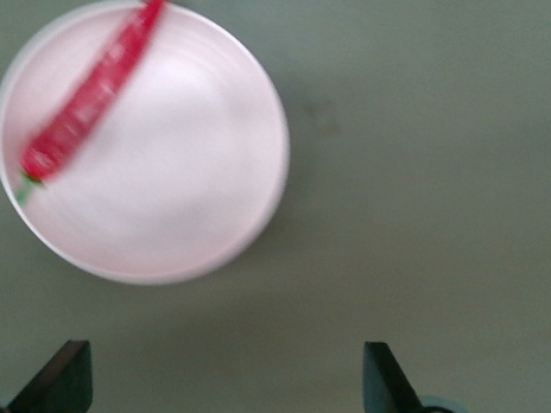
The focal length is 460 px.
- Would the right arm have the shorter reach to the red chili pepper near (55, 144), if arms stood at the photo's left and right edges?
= no
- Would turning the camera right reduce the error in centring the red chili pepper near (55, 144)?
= no
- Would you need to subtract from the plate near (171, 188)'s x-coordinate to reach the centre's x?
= no
